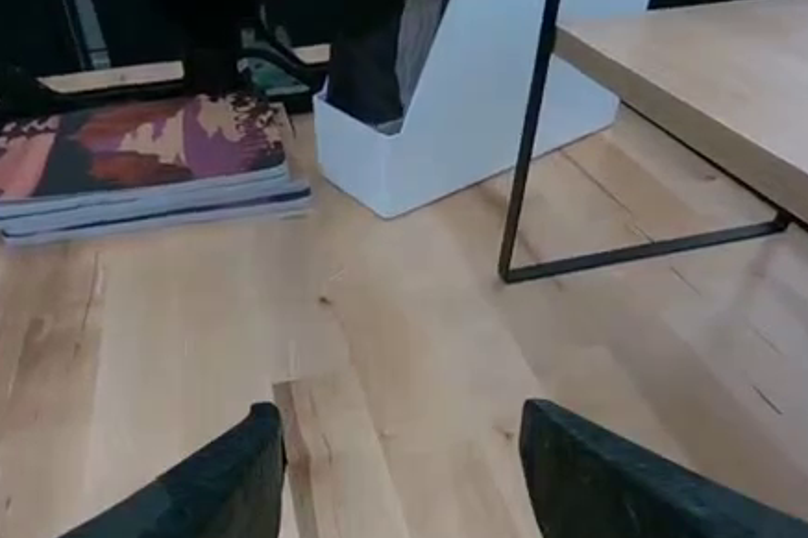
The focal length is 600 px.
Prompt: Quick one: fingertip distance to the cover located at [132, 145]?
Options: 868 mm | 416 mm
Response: 416 mm

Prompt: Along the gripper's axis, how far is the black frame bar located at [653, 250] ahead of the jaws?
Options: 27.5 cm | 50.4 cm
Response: 27.5 cm

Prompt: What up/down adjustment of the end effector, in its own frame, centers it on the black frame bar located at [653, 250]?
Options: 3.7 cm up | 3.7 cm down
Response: 3.7 cm down

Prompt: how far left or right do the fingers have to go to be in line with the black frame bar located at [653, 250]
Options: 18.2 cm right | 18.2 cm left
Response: 18.2 cm right

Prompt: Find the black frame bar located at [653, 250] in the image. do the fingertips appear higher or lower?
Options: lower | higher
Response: lower

